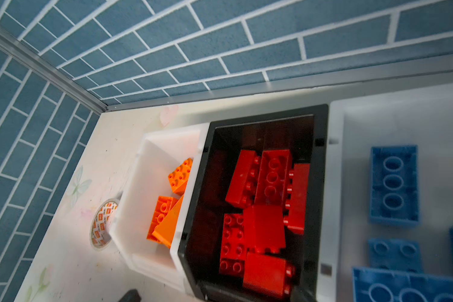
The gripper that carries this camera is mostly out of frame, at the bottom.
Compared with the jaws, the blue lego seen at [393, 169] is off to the right.
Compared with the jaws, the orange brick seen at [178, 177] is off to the left.
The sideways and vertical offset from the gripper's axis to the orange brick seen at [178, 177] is 5.1 centimeters to the left and 4.9 centimeters down.
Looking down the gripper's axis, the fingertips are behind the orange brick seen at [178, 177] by 22.2 centimeters.
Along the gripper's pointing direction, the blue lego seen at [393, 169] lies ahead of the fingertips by 10.6 centimeters.
